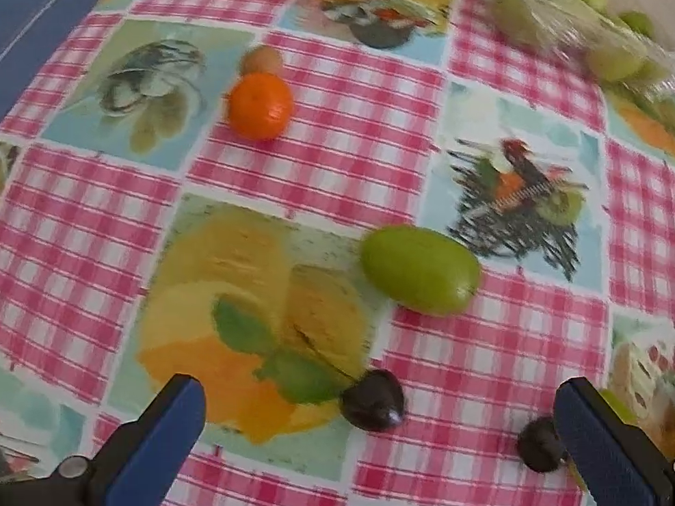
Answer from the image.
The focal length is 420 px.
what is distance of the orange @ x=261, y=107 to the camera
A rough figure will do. 19 centimeters
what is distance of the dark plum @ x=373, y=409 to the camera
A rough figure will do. 16 centimeters
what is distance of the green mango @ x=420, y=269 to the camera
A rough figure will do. 17 centimeters
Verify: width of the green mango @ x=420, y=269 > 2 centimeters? Yes
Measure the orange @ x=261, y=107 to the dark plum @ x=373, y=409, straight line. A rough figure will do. 15 centimeters
